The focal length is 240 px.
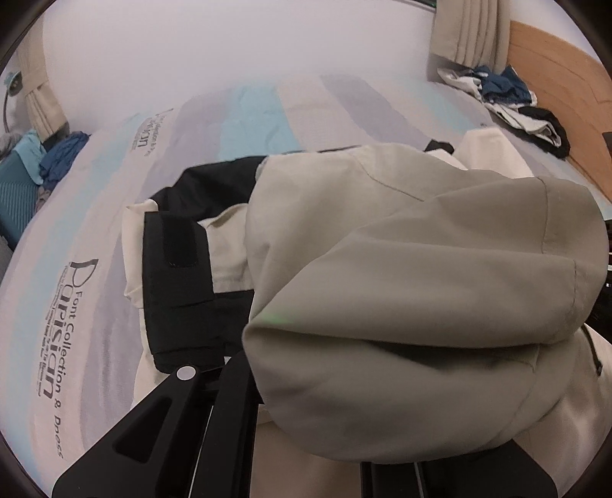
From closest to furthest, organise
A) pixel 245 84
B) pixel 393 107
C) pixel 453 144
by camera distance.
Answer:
pixel 453 144 → pixel 393 107 → pixel 245 84

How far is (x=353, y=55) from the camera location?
0.616 meters

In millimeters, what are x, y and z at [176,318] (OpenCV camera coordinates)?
(-80, 40, 131)

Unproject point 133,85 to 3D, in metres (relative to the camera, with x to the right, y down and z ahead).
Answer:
(-0.587, -0.584, 0.497)

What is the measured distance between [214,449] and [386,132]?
1.558ft

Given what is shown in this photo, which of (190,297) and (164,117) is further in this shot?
(164,117)

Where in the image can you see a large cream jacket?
[402,245]

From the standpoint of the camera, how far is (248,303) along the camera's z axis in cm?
15.4

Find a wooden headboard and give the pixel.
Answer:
(555,88)

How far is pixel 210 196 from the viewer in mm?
217

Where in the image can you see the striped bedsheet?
(77, 314)

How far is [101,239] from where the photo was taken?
0.234 m

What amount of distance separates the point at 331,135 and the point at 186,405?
42.2 centimetres

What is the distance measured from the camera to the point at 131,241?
146mm

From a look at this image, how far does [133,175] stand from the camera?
1.096ft

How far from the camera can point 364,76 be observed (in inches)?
24.89

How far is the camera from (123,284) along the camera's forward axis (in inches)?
7.76

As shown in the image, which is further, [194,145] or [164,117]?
[164,117]

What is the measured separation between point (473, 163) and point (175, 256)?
0.971 ft

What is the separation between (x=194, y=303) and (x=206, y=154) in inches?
11.87
